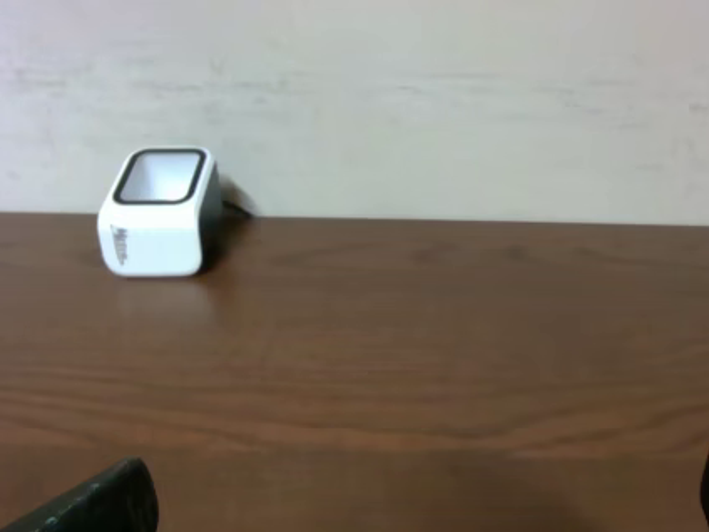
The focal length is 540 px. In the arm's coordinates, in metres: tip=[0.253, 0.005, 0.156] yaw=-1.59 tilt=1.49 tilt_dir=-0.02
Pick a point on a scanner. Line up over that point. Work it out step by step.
Scanner: at (154, 213)
Where the gripper would land: below the image
Error right in the image ≈ -0.227 m
Error up in the image ≈ 0.371 m
Image right, in the arm's axes = (cos(yaw), sin(yaw)) = (cos(-1.59), sin(-1.59)) = (-0.019, -1.000)
Image up, in the arm's axes = (-sin(yaw), cos(yaw)) = (1.000, -0.019)
Move = error right * image right + error up * image up = -0.227 * (-0.019, -1.000) + 0.371 * (1.000, -0.019) = (0.375, 0.220) m
New position = tip + move = (0.253, 0.005) + (0.375, 0.220) = (0.628, 0.225) m
Distance to move = sqrt(0.375^2 + 0.220^2) = 0.435 m
Lined up already (within 0.02 m)? 0.435 >= 0.02, so no
